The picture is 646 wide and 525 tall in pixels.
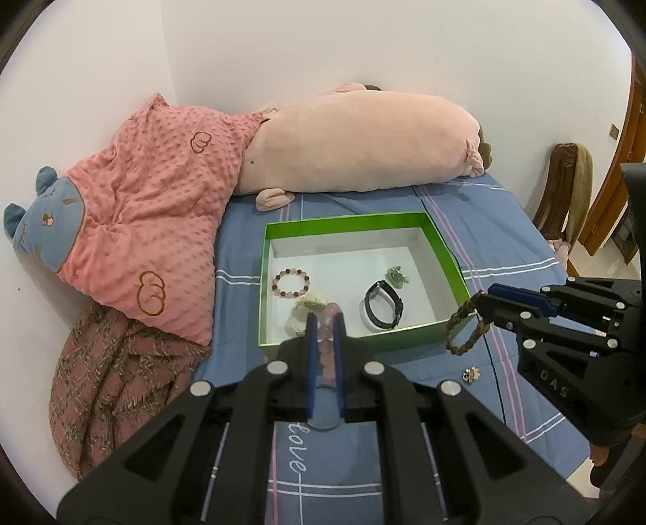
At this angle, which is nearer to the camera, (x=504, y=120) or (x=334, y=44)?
(x=334, y=44)

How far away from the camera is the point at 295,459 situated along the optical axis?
22.6 centimetres

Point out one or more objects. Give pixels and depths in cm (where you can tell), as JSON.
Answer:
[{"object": "bed", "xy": [477, 225], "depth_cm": 48.6}, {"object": "red-and-white bead bracelet", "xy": [291, 283]}, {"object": "black watch", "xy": [384, 309], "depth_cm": 36.5}, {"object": "green box", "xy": [351, 221], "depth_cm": 40.3}]

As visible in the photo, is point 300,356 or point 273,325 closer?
point 300,356

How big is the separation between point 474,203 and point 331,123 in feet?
1.32

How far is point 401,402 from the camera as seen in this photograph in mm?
61

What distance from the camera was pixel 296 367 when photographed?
0.08m

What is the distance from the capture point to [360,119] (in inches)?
18.75

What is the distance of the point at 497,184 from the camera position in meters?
0.61

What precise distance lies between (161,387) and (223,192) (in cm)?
37.5

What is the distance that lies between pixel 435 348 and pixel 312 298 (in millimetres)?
194

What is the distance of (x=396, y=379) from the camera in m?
0.07

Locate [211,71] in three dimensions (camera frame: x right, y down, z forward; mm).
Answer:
(-319, -533, 509)

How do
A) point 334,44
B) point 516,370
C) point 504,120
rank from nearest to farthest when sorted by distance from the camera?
point 516,370 → point 334,44 → point 504,120

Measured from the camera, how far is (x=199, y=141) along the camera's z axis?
42.3cm

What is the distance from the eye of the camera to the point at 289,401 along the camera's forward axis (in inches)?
2.67

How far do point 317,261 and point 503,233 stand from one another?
43.7 cm

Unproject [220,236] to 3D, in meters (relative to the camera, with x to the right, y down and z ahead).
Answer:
(-0.206, -0.041, 0.470)
